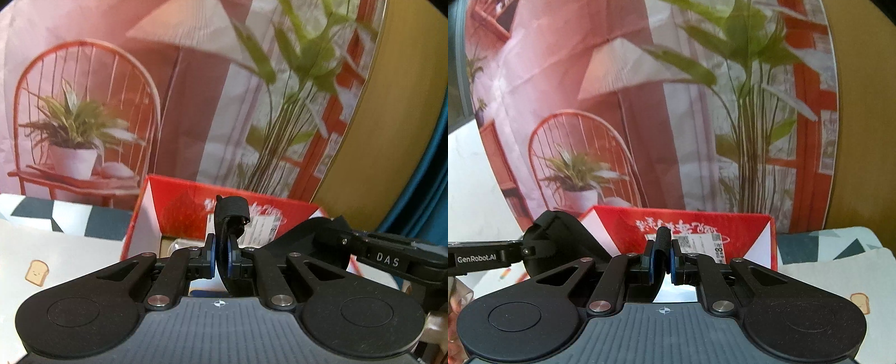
**Work out how far the spot at pixel (x=527, y=135) is from the camera's viewpoint. In centimetres, please. Digits only.**
56.5

**So how far is the open red cardboard box at pixel (x=742, y=223) from the spot at pixel (x=792, y=245)? In centimetres, please. Digits only.**
18.1

**Can you measure the spot at pixel (x=680, y=177) to the spot at pixel (x=545, y=236)? In centimetres, please. Digits only.**
36.4

